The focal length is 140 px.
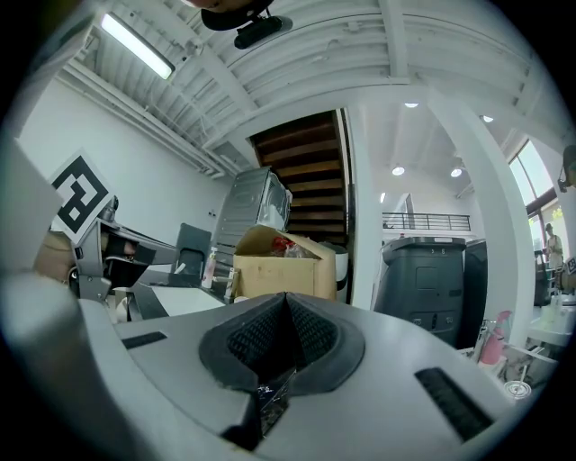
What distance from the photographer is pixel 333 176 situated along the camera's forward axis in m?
1.829

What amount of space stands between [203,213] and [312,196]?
83.49 inches

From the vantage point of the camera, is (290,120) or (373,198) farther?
(290,120)

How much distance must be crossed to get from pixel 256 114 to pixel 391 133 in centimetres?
368.9

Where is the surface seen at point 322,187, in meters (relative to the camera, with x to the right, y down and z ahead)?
(0.511, -0.582, 1.910)

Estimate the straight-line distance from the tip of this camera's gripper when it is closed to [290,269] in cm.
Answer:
48.7

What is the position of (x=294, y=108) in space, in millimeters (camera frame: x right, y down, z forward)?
(76, -1277, 1181)

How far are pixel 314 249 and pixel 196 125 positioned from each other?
8.561 ft

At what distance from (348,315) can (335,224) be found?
2.297 metres

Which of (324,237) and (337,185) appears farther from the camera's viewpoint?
(324,237)

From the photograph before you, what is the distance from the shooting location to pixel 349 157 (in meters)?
1.829

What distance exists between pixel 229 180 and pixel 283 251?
8.799 ft

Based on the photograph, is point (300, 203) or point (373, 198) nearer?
point (373, 198)

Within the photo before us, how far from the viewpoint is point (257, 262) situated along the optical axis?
0.670 metres

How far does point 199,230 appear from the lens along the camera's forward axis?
2.292m

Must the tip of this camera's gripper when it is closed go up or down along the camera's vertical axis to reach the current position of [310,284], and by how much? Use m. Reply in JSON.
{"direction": "down", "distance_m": 0.178}

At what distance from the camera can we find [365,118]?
8.428ft

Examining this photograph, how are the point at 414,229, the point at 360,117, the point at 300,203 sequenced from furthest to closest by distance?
the point at 414,229 > the point at 300,203 > the point at 360,117

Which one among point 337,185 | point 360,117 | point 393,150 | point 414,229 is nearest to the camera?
point 360,117

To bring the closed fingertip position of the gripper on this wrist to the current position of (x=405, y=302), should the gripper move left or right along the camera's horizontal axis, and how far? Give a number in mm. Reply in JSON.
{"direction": "right", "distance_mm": 660}

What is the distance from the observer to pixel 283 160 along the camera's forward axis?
6.142 feet

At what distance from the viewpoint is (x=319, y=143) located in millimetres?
1587

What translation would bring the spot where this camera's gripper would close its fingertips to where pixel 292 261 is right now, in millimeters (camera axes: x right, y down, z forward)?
(30, 94, 468)

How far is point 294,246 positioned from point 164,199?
2338 mm

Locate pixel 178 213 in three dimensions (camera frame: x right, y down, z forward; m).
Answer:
(-1.908, -0.239, 2.000)

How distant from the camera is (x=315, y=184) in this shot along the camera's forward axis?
1.974 meters

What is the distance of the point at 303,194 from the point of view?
7.044 feet
